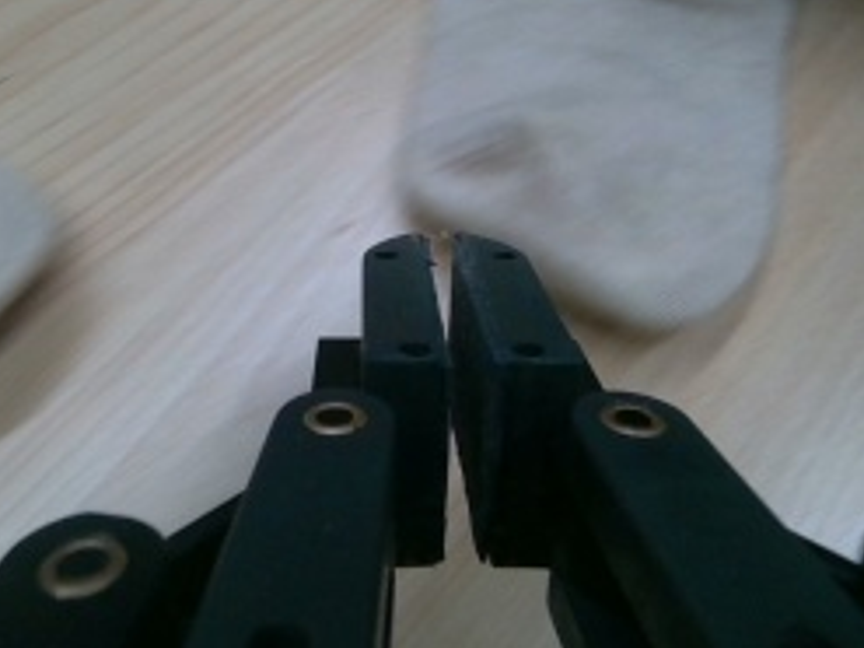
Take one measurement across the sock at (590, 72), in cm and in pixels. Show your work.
True size ≈ 8.1 cm
Edges: (430, 35), (778, 117)
Size in the image = √((778 − 430)² + (117 − 35)²) = 358 px
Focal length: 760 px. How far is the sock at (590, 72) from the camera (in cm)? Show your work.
Depth = focal length × true size ÷ size in the image = 760 × 8.1 ÷ 358 = 17.2 cm
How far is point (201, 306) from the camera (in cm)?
15.1
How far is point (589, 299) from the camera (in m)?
0.145
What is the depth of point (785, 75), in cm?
17.6
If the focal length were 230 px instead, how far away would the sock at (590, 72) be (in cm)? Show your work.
Depth = focal length × true size ÷ size in the image = 230 × 8.1 ÷ 358 = 5.2 cm
